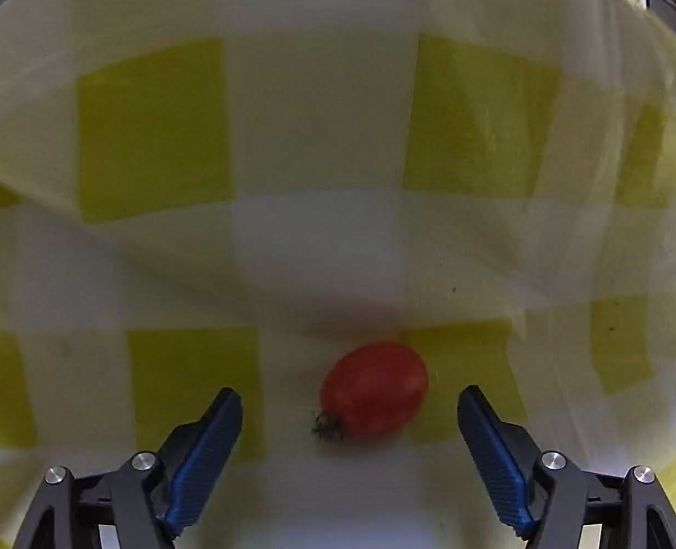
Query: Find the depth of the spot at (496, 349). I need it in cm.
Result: 13.9 cm
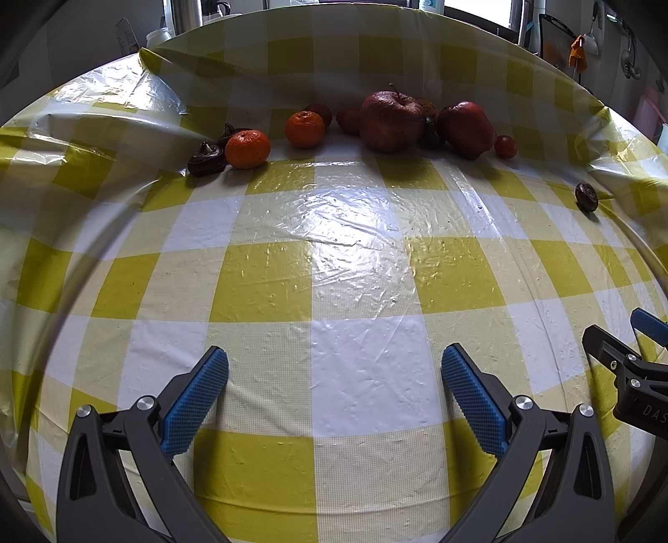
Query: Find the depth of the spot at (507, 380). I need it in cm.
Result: 10.3 cm
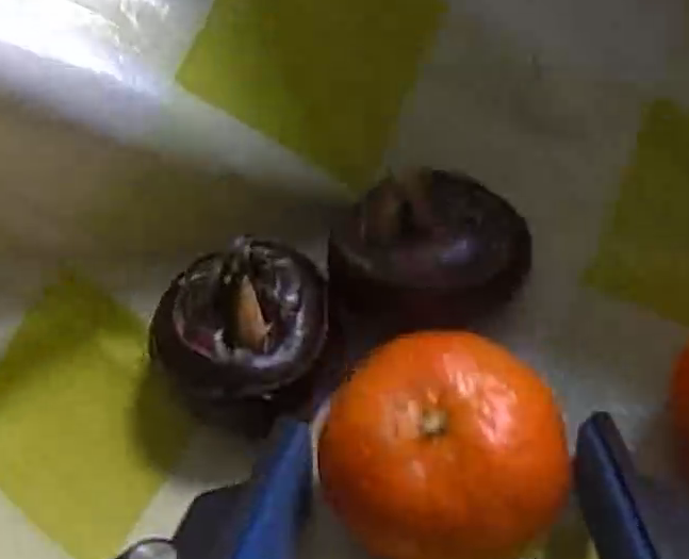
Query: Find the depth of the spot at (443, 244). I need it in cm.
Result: 13.3 cm
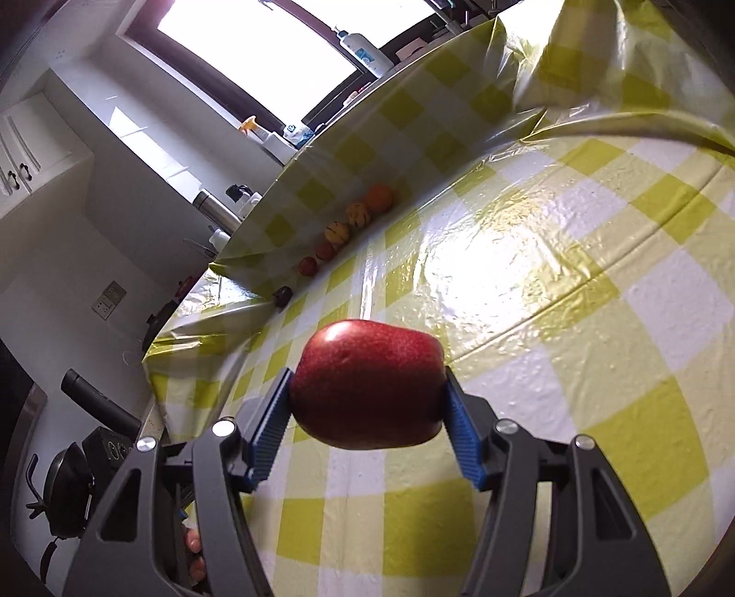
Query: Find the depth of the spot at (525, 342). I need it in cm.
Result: 14.3 cm
